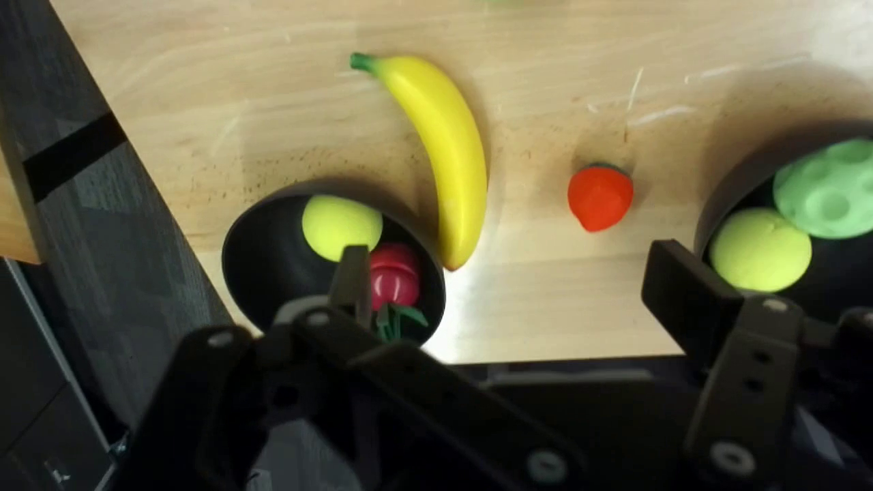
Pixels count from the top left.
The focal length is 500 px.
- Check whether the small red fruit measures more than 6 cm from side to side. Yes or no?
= no
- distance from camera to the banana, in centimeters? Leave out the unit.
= 33.3
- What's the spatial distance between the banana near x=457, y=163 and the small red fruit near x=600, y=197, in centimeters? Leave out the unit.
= 9.7
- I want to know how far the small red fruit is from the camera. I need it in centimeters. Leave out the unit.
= 33.1
